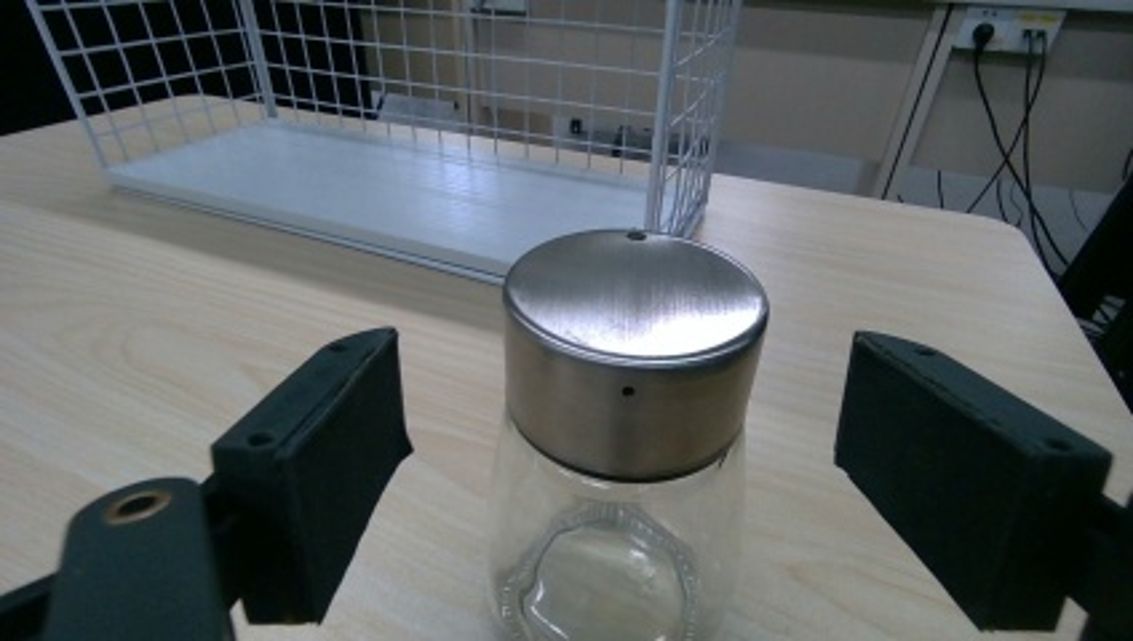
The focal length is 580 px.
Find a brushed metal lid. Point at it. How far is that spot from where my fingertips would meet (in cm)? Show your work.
Where the fingertips would meet: pixel (611, 354), depth ≈ 11.2 cm
Brushed metal lid: pixel (634, 308), depth ≈ 10.9 cm
Forward = object depth - fingertip depth = 10.9 - 11.2 = -0.3 cm
Right of the fingertips ≈ 0.4 cm
Down from the fingertips ≈ -0.9 cm
Straight-line distance = √(forward² + right² + down²) = √((-0.3)² + 0.4² + (-0.9)²) = 1.0 cm
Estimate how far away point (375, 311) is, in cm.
29.5
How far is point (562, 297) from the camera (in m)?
0.112
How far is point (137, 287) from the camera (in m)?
0.309
